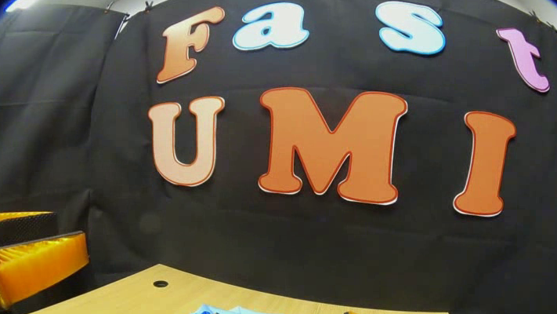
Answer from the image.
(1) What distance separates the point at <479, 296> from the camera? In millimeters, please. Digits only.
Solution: 429
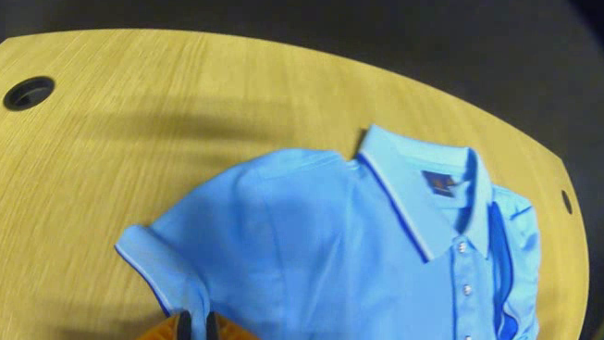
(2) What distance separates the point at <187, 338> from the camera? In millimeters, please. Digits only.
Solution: 96
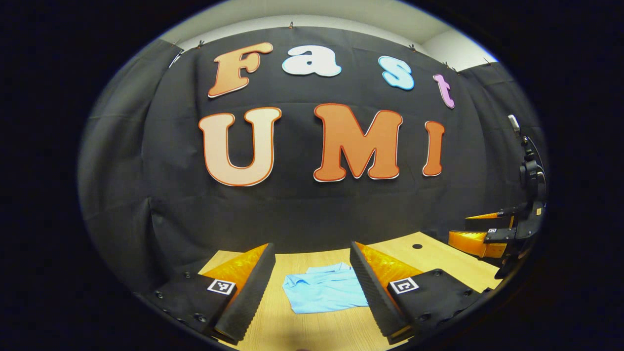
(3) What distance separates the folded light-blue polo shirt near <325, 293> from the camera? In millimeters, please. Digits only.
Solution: 368
